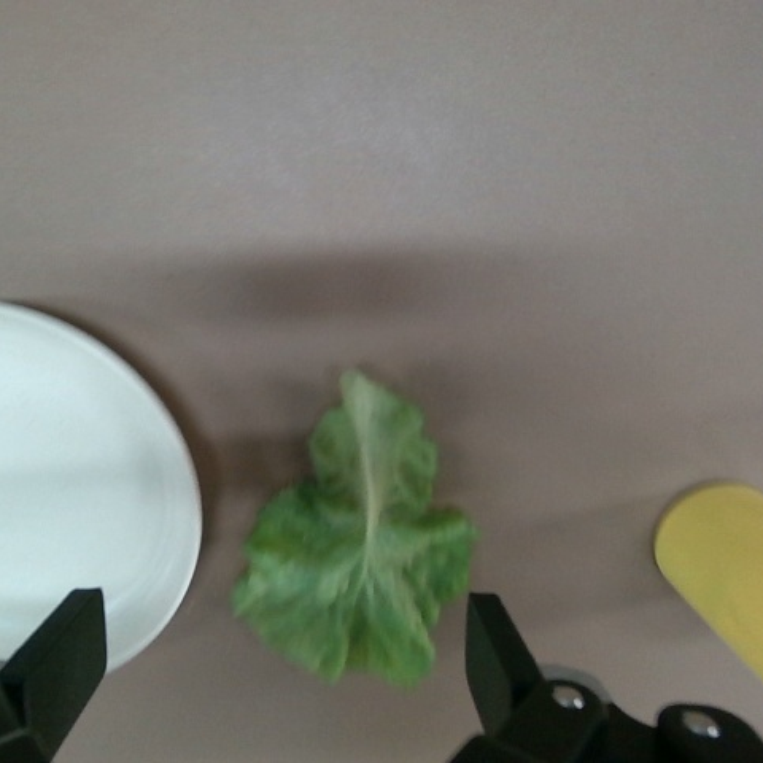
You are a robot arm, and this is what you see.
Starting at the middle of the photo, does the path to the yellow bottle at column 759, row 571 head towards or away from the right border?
towards
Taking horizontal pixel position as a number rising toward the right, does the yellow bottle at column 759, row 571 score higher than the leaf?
yes
